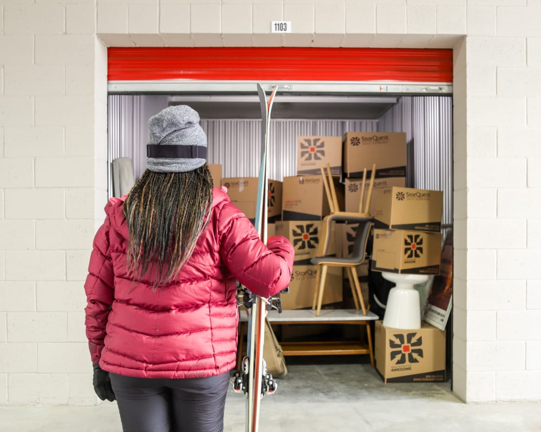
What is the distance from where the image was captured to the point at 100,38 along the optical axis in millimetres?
3055

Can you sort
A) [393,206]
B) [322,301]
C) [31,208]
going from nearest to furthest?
1. [31,208]
2. [393,206]
3. [322,301]

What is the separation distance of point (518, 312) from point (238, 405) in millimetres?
1865

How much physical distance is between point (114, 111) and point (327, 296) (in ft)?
7.89

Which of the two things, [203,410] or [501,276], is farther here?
[501,276]

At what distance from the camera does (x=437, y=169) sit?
14.4 feet

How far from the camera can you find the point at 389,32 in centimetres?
300

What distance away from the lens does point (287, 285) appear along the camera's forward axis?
4.46 ft

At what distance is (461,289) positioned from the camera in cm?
309

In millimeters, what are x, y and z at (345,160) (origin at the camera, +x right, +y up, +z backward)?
(743, 546, -4684)

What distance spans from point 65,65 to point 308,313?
8.54ft

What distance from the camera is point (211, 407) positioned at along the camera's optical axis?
129 cm

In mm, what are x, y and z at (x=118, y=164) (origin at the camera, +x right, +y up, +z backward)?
(-1194, 405, -3730)

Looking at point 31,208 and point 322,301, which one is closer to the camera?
point 31,208

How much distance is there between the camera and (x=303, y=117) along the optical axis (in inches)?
294

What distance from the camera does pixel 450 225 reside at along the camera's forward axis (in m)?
3.85

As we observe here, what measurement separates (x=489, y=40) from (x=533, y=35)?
0.28m

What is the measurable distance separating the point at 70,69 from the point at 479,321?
9.96 feet

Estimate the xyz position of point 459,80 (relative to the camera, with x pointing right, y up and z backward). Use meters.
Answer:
(1.25, 0.90, -3.15)

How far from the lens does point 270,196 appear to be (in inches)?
192

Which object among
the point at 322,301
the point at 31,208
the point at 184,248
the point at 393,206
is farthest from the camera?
the point at 322,301

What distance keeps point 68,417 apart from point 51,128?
177cm

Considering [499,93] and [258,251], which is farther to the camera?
[499,93]
